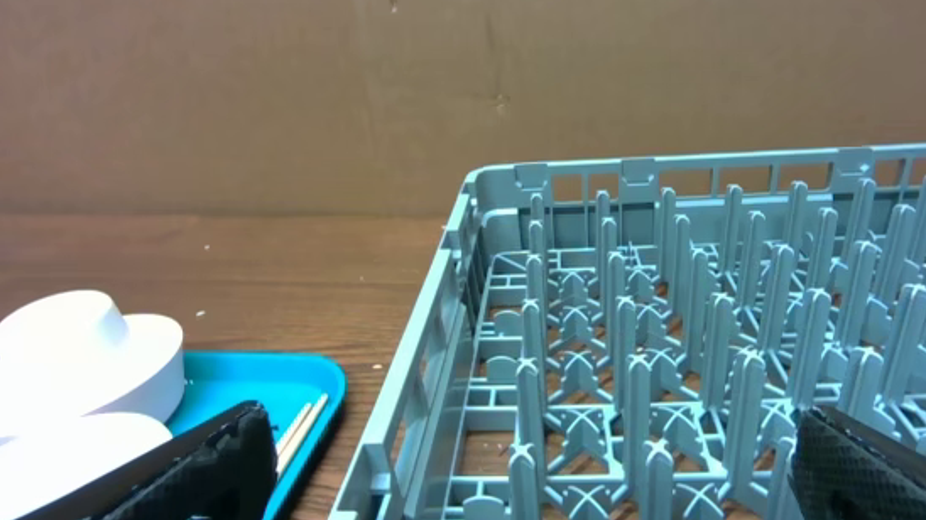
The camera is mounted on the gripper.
If this photo were printed as a transparency, would the grey dish rack @ (779, 249) appear on the left or right when viewed face-up?
right
Suppose the teal tray @ (279, 379) gets nudged to the left in the picture; would it end up more centred?
no
